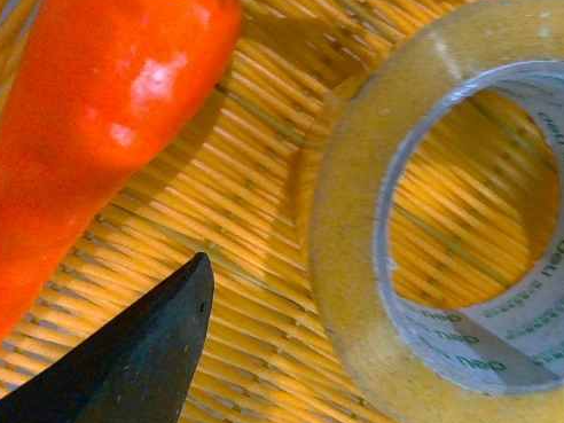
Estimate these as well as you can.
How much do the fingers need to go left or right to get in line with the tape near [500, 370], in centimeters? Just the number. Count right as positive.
3.0
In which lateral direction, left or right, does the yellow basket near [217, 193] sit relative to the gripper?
left
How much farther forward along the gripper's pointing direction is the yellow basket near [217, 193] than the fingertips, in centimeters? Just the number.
4.2
